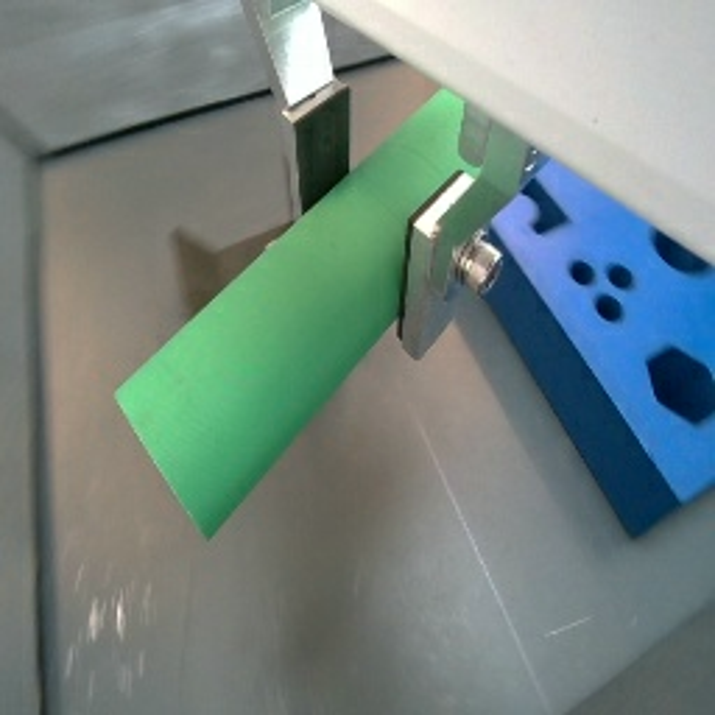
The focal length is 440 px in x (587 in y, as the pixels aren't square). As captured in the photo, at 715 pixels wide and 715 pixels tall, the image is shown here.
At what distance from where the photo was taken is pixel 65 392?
0.321 m

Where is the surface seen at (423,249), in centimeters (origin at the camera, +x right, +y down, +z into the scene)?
(1.8, -1.9, 10.5)

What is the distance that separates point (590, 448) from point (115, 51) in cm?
51.4

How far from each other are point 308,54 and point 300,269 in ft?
0.155

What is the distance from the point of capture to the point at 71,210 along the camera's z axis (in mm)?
408

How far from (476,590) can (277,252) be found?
0.213m

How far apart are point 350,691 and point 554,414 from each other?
19.6 centimetres

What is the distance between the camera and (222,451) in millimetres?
100

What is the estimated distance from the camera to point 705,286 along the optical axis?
29.9 centimetres

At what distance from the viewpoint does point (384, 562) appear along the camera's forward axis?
268 millimetres

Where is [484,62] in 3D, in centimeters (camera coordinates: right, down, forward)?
(2.0, -3.2, 6.3)

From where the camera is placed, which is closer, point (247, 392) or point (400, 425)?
point (247, 392)

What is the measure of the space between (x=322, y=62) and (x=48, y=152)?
0.443m

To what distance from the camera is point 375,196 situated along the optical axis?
126 mm

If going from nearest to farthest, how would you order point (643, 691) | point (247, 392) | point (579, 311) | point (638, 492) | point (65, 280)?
point (247, 392), point (643, 691), point (638, 492), point (579, 311), point (65, 280)

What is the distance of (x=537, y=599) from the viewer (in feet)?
0.848

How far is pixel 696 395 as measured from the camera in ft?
0.909

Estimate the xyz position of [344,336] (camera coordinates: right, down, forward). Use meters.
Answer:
(-0.001, -0.004, 0.116)

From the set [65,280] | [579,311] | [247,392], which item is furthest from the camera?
[65,280]

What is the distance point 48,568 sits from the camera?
0.267 m

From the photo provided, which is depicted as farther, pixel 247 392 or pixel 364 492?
pixel 364 492

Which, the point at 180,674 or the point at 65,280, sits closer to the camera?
the point at 180,674

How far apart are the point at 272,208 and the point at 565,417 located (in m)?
0.282
